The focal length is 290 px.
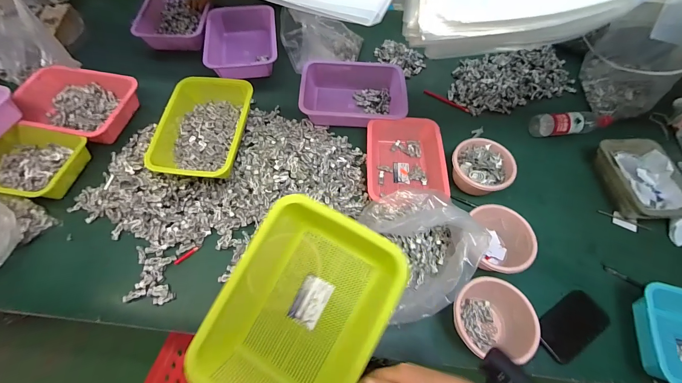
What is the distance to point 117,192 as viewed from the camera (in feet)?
2.29

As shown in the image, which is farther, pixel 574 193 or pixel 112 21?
pixel 112 21

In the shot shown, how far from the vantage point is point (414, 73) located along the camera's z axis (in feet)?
3.22

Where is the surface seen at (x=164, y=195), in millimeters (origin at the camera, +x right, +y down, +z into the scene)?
(-408, 10, 676)

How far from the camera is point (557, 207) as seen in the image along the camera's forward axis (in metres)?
0.73

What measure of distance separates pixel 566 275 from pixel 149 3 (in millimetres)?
1471

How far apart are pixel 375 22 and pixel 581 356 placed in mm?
728

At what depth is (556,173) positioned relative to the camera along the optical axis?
2.487 feet

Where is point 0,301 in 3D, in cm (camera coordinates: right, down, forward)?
(-78.3, 25.3, 67.4)

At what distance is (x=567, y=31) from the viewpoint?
1.328 feet

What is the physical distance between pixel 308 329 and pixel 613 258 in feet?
2.53

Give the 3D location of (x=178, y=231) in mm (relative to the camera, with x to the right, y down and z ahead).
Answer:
(-375, 93, 677)

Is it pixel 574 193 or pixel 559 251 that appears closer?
pixel 559 251

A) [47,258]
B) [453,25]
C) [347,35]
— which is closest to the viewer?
[453,25]

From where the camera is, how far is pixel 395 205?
1.974 feet

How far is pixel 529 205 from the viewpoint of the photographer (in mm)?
735

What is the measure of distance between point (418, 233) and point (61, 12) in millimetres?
1295

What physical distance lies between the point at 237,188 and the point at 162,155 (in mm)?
176

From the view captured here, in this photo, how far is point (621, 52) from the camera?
2.909ft

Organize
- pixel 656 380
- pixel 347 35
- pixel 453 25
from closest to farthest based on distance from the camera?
pixel 453 25 → pixel 656 380 → pixel 347 35

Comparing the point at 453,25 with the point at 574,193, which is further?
the point at 574,193

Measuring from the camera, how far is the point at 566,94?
0.94 meters

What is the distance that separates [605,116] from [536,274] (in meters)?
0.52
